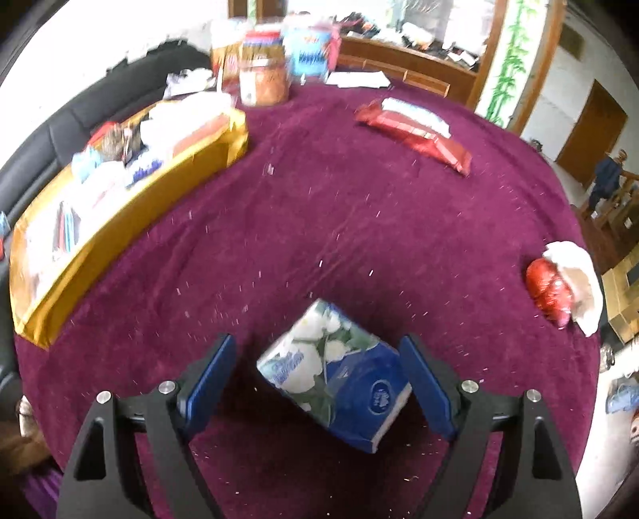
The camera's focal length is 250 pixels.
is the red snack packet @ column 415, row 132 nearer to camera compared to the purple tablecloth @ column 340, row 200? Nope.
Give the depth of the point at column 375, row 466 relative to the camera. About 103 mm.
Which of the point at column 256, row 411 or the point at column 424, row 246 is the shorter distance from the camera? The point at column 256, row 411.
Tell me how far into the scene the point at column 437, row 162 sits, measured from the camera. About 268 mm.
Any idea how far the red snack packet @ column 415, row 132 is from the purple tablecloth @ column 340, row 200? About 169 mm.
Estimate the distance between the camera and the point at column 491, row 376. About 132 mm.
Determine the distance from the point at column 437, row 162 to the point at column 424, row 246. About 156 mm.
